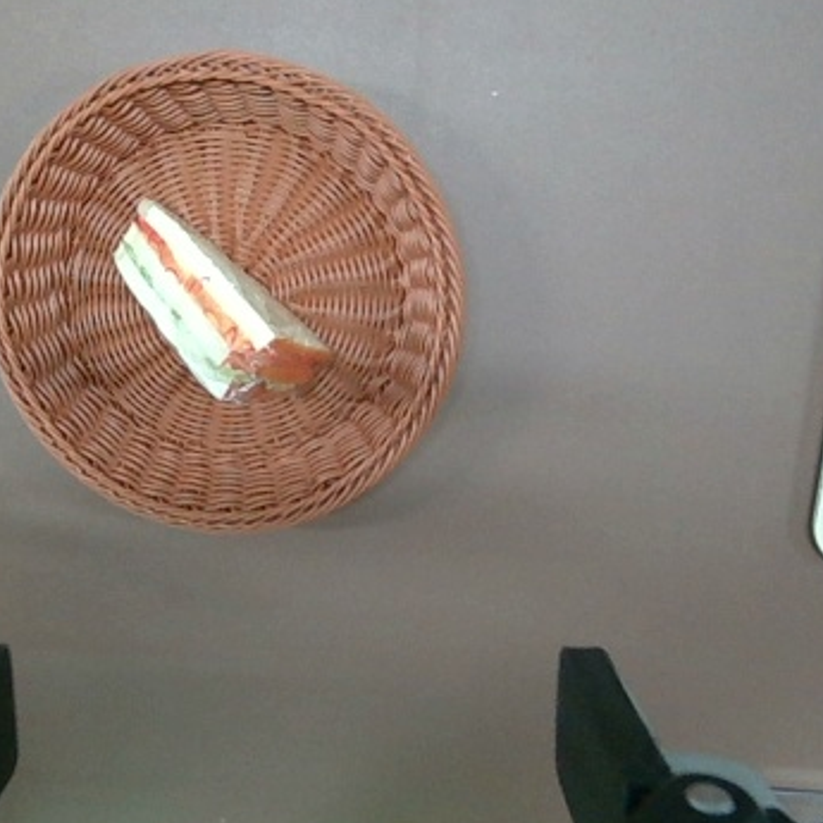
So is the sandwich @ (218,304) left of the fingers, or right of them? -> left
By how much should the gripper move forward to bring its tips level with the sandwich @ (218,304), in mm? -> about 361 millimeters
